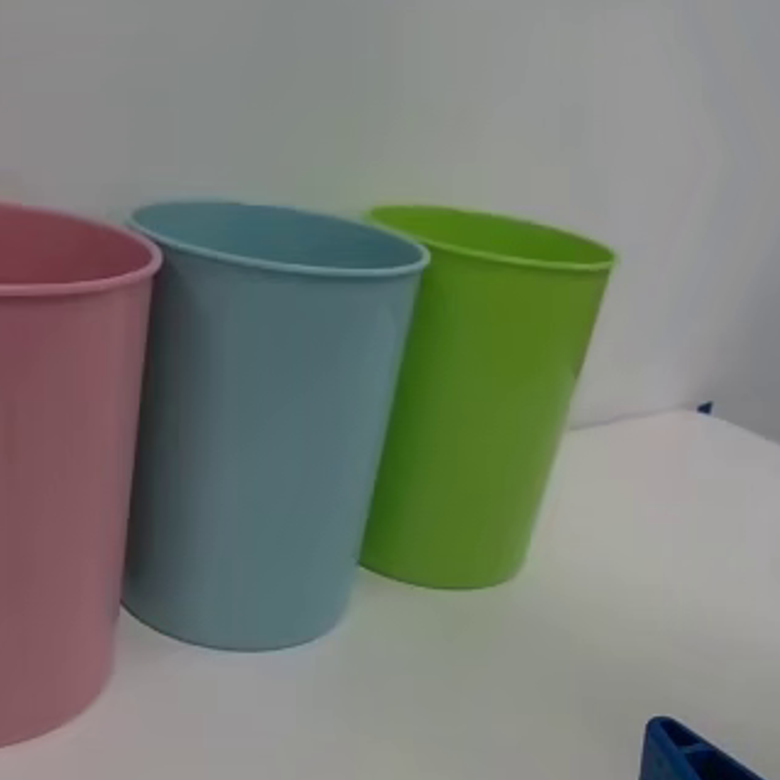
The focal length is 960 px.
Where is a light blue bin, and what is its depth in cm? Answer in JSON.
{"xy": [270, 372], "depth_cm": 47.3}
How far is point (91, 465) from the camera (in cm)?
41.7
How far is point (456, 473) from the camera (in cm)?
60.5
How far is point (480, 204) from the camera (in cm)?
72.6
